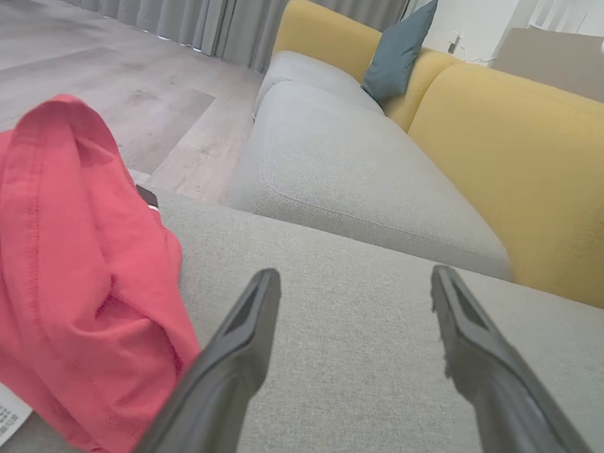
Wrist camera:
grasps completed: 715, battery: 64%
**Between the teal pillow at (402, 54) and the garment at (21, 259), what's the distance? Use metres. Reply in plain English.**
It comes to 1.909 meters.

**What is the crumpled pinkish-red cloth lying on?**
The grey upholstered surface

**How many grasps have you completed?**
715 grasps

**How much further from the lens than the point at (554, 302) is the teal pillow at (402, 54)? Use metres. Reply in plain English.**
About 1.290 meters further away.

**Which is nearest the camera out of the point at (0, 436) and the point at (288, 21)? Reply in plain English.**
That would be the point at (0, 436).

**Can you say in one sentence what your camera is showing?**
My gripper is over a grey upholstered surface with a crumpled pinkish-red cloth on the left and a grey and yellow sofa behind it.

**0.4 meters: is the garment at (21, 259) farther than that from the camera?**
no

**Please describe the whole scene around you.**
I am looking across a sofa with grey seats and yellow backrests, with a dark teal cushion leaning at the far end. A pinkish-red piece of fabric lies crumpled on the left, and my two gripper fingers reach in from the bottom. Behind are a light wood-look floor and grey curtains.

